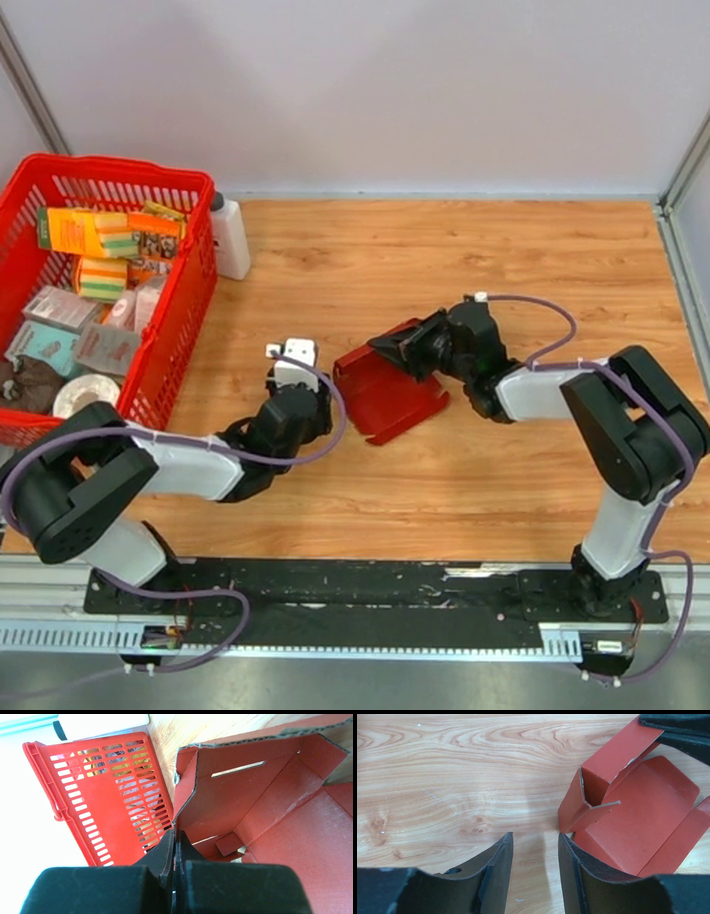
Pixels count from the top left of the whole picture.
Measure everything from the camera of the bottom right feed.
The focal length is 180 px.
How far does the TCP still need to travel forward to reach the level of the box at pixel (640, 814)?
The box at pixel (640, 814) is 4 centimeters ahead.
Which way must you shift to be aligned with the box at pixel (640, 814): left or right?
Easy: right.
